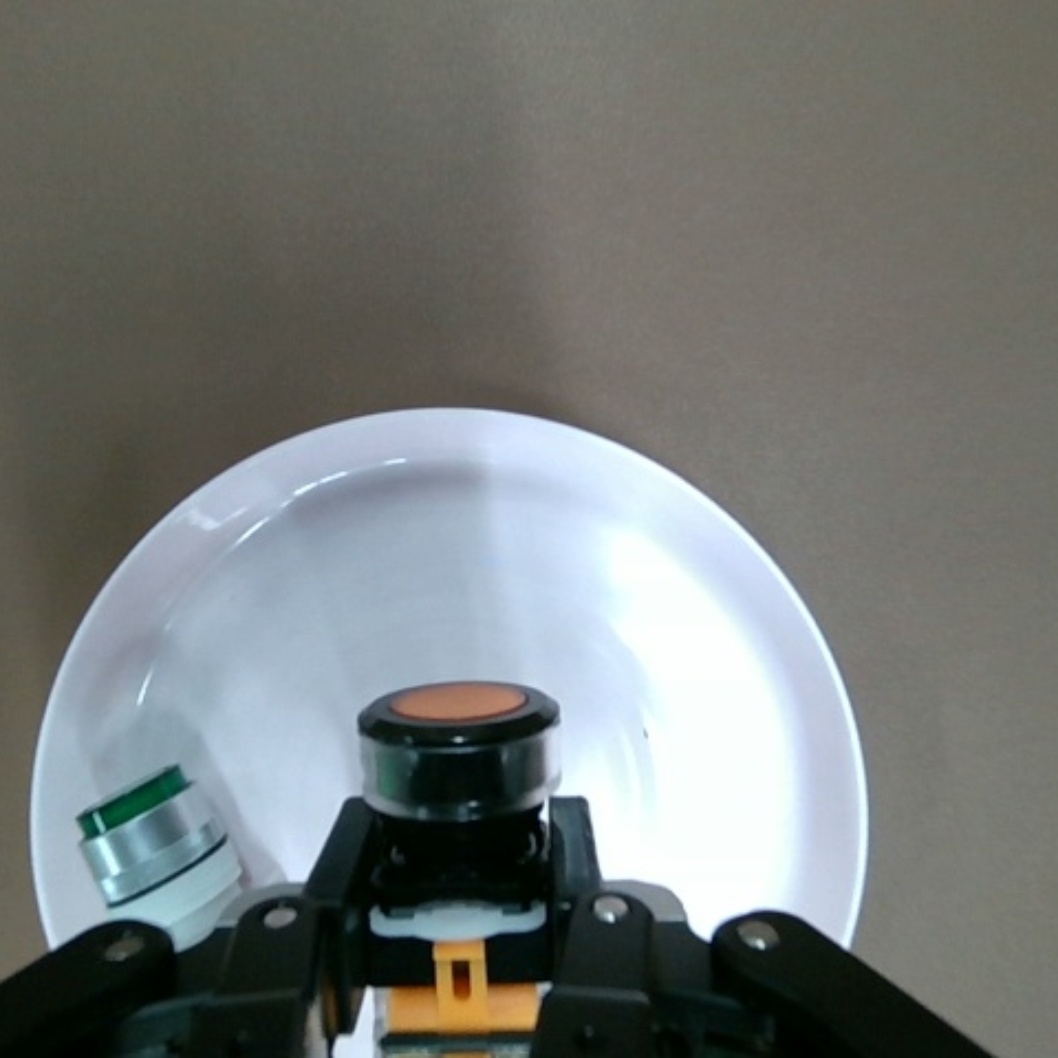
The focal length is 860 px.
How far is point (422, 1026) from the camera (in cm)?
13.2
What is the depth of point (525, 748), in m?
0.132
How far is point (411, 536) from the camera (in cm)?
20.0
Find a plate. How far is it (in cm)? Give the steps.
Location: (386, 552)
Edges: (57, 678), (838, 676)
Apparent size = √((838 - 57)² + (678 - 676)²) = 781 px
Real size ≈ 17.2 cm
Depth = focal length × real size / apparent size = 860 × 17.2 / 781 = 18.9 cm
